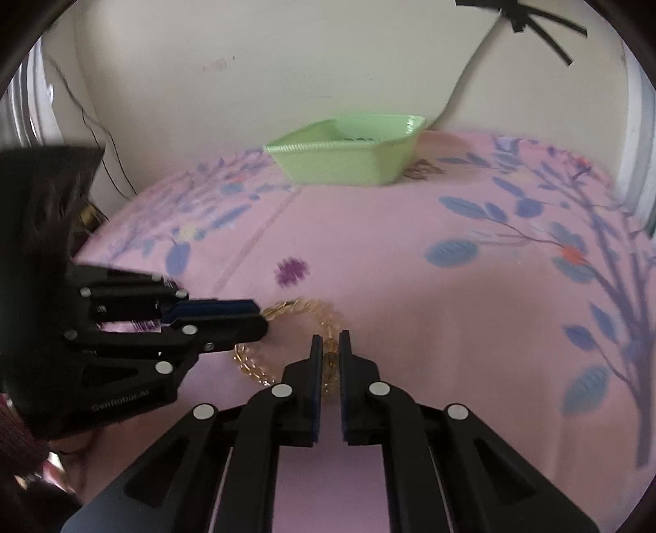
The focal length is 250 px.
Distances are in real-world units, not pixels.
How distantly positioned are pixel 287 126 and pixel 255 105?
7.8 cm

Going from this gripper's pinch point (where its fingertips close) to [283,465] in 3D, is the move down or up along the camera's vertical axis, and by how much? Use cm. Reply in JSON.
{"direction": "down", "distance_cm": 4.9}

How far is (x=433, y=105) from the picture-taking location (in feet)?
0.954

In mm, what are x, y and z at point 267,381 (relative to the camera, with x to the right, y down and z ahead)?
(-32, 52, 119)

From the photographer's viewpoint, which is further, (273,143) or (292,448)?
(273,143)

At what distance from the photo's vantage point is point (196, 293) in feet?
0.614

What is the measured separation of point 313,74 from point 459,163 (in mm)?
268

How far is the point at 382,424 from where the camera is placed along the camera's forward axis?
67 mm

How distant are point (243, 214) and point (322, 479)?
0.256 metres

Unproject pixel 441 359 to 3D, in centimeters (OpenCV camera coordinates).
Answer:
(5.5, 3.9, 11.2)

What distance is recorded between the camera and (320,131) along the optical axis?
1.115 feet

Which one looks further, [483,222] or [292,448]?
[483,222]

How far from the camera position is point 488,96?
24.1 centimetres

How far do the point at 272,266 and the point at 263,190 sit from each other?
0.501 ft

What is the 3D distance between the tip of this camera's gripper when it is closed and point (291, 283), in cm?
6.0

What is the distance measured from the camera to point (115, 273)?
11.7 cm

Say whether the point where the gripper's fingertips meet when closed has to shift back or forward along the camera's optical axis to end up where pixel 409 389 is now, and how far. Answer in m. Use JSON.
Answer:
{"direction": "back", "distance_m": 0.023}

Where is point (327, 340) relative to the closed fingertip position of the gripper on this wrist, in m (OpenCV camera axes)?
(-0.002, -0.004, 0.002)

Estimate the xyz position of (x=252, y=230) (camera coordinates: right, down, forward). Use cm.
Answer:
(-7.5, -4.8, 23.2)

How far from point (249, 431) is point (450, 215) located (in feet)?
0.663

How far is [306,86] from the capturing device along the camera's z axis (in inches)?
12.79

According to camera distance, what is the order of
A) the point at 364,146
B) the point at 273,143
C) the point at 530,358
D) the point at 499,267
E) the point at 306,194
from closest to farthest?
the point at 530,358 → the point at 499,267 → the point at 364,146 → the point at 306,194 → the point at 273,143

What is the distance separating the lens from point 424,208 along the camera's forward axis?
0.659ft

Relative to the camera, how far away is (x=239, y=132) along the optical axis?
1.398 ft

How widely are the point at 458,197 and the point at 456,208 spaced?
0.022 metres

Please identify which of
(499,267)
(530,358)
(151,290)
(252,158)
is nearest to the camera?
(530,358)

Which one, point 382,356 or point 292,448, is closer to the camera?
point 292,448
